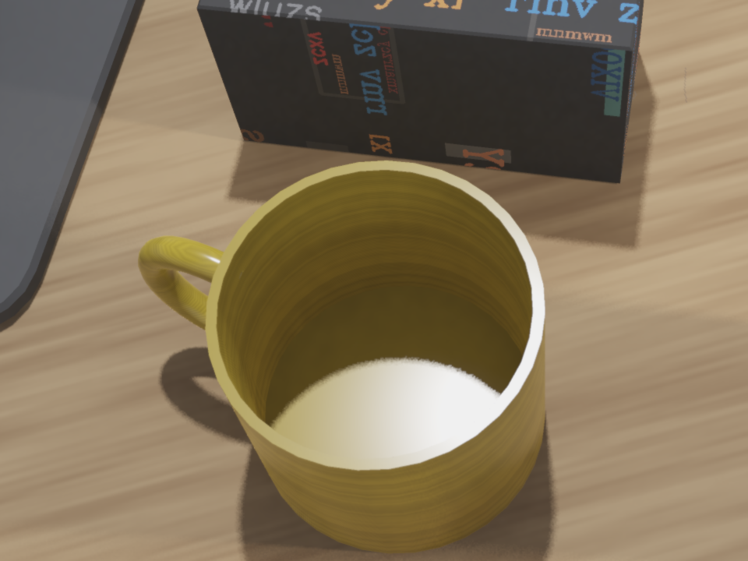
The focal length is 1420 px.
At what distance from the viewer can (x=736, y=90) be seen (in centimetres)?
49.1

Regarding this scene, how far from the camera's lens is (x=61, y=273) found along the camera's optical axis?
48.8cm

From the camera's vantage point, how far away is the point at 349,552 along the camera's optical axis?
433 mm

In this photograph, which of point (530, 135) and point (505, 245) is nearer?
point (505, 245)

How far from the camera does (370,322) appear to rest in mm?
462

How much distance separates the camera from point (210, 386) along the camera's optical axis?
46.3 centimetres

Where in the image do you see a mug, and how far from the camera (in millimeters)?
(375, 349), 458 millimeters

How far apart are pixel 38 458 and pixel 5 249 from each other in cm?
7.4

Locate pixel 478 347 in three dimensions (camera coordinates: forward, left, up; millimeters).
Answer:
(454, -33, -22)

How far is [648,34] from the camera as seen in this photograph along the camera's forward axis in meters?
0.51

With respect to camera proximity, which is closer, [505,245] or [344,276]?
[505,245]

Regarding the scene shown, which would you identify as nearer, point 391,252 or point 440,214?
point 440,214

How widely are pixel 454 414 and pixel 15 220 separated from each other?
167mm

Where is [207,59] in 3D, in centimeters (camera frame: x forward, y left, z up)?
(52.2, 6.1, 8.1)

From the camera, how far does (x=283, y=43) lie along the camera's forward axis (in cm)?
44.3

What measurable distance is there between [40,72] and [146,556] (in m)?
0.18

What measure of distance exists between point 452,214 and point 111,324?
13.3 centimetres

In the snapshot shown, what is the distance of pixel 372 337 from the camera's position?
1.509 ft
